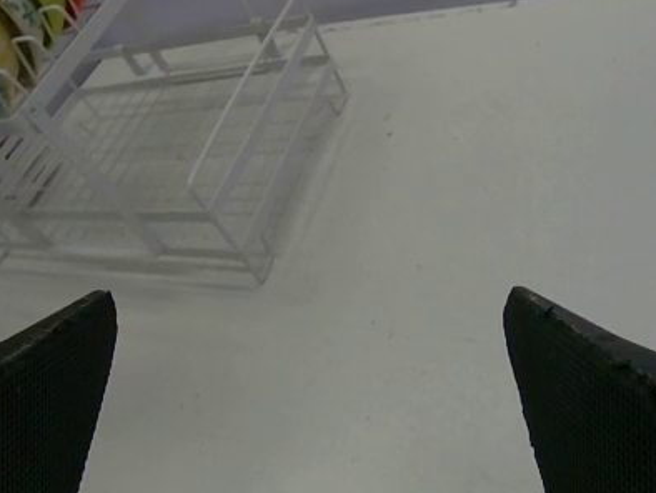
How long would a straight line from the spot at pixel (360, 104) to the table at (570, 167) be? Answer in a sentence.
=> distance from the spot at pixel (360, 104) to the table at (570, 167) is roughly 244 mm
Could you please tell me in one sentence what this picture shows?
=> A white wire rack stands on a pale, lightly speckled surface, with two dark gripper fingers visible at the lower left and right edges.
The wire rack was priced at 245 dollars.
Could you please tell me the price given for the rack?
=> 245 dollars
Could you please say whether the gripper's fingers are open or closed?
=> Open
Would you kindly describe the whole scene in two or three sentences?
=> The view looks over a broad, whitish surface with a few small dark specks. A white wire rack sits at the upper left, with some colourful items partly visible in the corner beside it. Two dark, textured gripper fingers reach in from the lower left and lower right.
